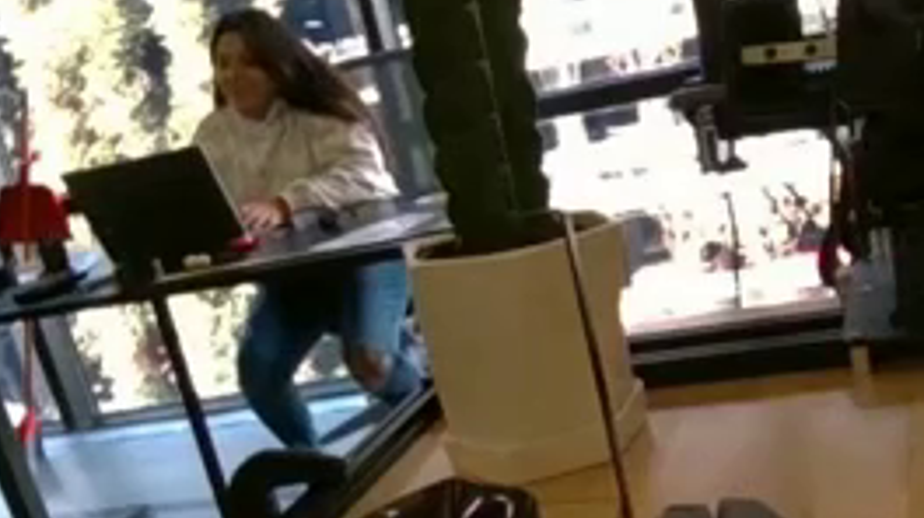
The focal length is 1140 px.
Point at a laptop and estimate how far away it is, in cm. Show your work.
Position in the image: (155, 204)
Endpoints: (149, 159), (173, 271)
Size in the image = sqrt((173 - 149)^2 + (271 - 159)^2) = 115 px
True size ≈ 21.4 cm
Distance from the camera = focal length * true size / size in the image = 1140 * 21.4 / 115 = 212.1 cm
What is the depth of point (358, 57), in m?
3.187
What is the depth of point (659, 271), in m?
3.202
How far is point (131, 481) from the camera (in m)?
3.188
